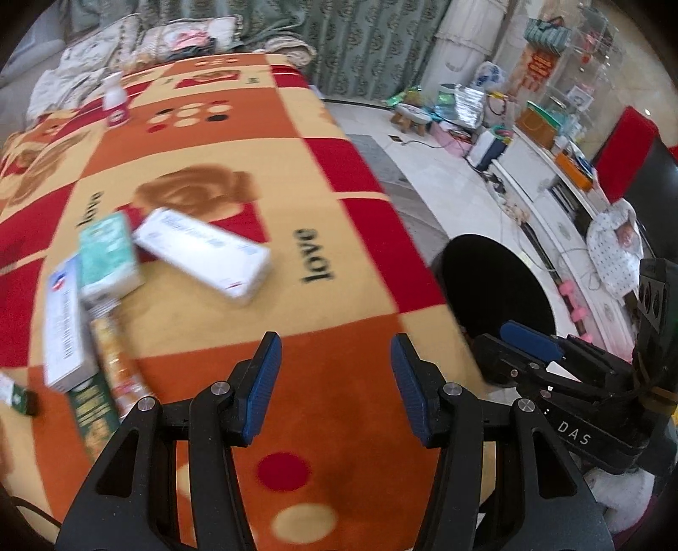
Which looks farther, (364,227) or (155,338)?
(364,227)

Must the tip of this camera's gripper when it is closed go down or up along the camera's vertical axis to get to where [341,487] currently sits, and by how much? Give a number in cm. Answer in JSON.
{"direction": "down", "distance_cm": 9.4}

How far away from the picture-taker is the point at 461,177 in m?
1.393

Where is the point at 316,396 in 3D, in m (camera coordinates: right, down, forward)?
(-0.012, 0.075, 0.153)

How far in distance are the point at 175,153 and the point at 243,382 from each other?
308 mm

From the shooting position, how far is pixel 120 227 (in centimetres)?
15.6

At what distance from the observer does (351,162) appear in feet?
0.993

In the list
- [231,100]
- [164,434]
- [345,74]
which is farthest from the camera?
[345,74]

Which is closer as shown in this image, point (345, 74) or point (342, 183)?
point (342, 183)

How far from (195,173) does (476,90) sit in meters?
2.061

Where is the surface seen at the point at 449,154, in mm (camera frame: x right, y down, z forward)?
(790, -845, 1544)

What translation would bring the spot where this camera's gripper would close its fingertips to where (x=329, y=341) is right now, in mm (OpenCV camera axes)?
(-4, 9, 45)

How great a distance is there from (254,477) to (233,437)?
3.54 inches

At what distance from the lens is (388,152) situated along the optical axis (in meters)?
1.320

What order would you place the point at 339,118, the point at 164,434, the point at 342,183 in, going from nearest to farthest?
the point at 164,434, the point at 342,183, the point at 339,118

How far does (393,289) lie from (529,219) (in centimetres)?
155.8

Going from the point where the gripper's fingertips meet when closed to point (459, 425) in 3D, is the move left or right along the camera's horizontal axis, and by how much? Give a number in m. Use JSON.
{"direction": "right", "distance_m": 0.035}

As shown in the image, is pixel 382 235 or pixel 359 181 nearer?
pixel 382 235

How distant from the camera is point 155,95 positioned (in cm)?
36.6

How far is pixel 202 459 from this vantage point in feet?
0.154

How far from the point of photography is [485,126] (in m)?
1.461

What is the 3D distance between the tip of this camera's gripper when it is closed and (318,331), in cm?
4.9

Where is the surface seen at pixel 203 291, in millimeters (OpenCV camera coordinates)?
(-96, 10, 174)

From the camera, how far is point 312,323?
0.180 meters

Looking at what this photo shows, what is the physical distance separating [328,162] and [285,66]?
55.6 centimetres

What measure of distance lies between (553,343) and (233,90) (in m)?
0.622

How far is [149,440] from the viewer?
4.9 centimetres
